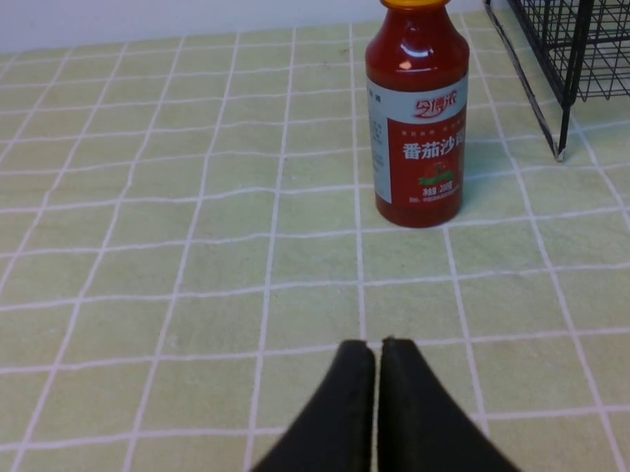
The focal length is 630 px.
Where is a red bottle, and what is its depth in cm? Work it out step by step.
Pixel: (417, 50)
Edge pixels: (368, 99), (466, 99)
Size in pixels = 466 − 368 = 98 px
Real size ≈ 4.9 cm
Distance = focal length × real size ÷ size in pixels = 630 × 4.9 ÷ 98 = 31.5 cm
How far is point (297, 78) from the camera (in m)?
0.487
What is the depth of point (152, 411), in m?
0.274
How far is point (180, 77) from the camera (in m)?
0.501
